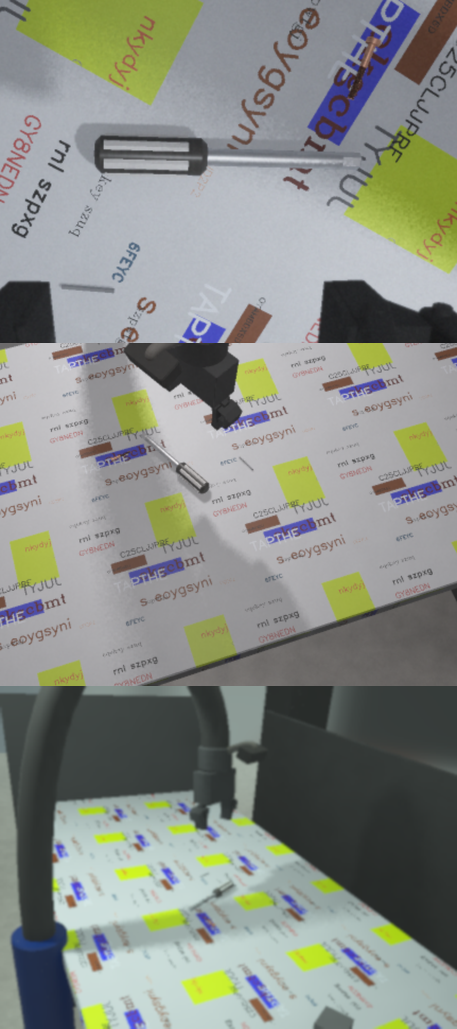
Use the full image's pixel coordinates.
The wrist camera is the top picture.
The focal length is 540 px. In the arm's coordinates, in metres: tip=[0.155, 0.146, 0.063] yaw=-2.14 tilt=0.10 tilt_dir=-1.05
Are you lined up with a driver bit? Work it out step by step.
Driver bit: pixel (88, 288)
Where the gripper would land: (173, 203)
Offset right in the picture ≈ -0.049 m
Offset up in the picture ≈ -0.049 m
Picture right, in the arm's axes = (cos(yaw), sin(yaw)) = (cos(-2.14), sin(-2.14)) = (-0.539, -0.842)
Picture up, in the arm's axes = (-sin(yaw), cos(yaw)) = (0.842, -0.539)
Move = offset right × picture right + offset up × picture up = -0.049 × (-0.539, -0.842) + (-0.049) × (0.842, -0.539) = (-0.015, 0.068) m
Target = tip + move = (0.155, 0.146) + (-0.015, 0.068) = (0.140, 0.214) m
Length of the move = √((-0.015)² + 0.068²) = 0.070 m
Lined up (within 0.02 m)? 0.070 ≥ 0.02, so no
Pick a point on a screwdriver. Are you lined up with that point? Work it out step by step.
Screwdriver: pixel (196, 156)
Where the gripper would land: (173, 203)
Offset right in the picture ≈ 0.011 m
Offset up in the picture ≈ 0.027 m
Picture right, in the arm's axes = (cos(yaw), sin(yaw)) = (cos(-2.14), sin(-2.14)) = (-0.539, -0.842)
Picture up, in the arm's axes = (-sin(yaw), cos(yaw)) = (0.842, -0.539)
Move = offset right × picture right + offset up × picture up = 0.011 × (-0.539, -0.842) + 0.027 × (0.842, -0.539) = (0.017, -0.024) m
Target = tip + move = (0.155, 0.146) + (0.017, -0.024) = (0.172, 0.122) m
Length of the move = √(0.017² + (-0.024)²) = 0.029 m
Lined up (within 0.02 m)? 0.029 ≥ 0.02, so no
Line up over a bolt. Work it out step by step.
Bolt: pixel (364, 65)
Where the gripper would land: (173, 203)
Offset right in the picture ≈ 0.099 m
Offset up in the picture ≈ 0.072 m
Picture right, in the arm's axes = (cos(yaw), sin(yaw)) = (cos(-2.14), sin(-2.14)) = (-0.539, -0.842)
Picture up, in the arm's axes = (-sin(yaw), cos(yaw)) = (0.842, -0.539)
Move = offset right × picture right + offset up × picture up = 0.099 × (-0.539, -0.842) + 0.072 × (0.842, -0.539) = (0.007, -0.122) m
Target = tip + move = (0.155, 0.146) + (0.007, -0.122) = (0.162, 0.024) m
Length of the move = √(0.007² + (-0.122)²) = 0.122 m
Lined up before moving (within 0.02 m)? 0.122 ≥ 0.02, so no
